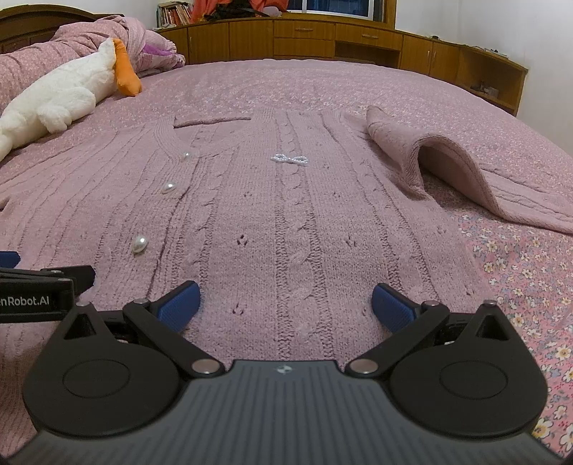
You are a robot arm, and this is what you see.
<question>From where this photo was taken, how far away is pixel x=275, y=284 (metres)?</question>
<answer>~0.140m</answer>
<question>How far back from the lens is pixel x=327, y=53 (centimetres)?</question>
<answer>~195.1cm</answer>
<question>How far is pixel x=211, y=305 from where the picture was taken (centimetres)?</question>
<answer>~13.0cm</answer>
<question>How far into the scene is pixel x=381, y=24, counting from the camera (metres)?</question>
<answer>~2.048m</answer>
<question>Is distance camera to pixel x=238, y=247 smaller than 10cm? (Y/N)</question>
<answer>N</answer>
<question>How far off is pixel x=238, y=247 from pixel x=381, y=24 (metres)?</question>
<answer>~2.915m</answer>
